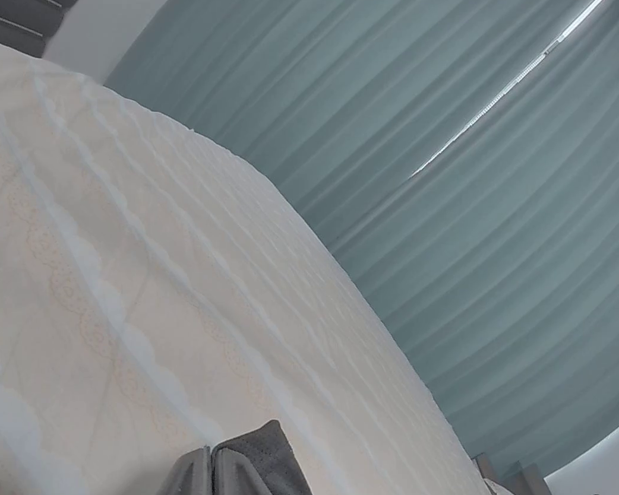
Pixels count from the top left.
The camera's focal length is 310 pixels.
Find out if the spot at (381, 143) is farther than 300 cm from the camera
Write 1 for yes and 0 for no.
0

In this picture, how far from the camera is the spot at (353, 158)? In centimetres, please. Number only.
138.4

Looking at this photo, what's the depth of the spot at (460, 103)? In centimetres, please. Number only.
130.1

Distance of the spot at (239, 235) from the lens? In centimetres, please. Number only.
39.5

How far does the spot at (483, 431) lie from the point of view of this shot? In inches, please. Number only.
52.4

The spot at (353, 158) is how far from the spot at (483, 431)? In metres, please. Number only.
1.412

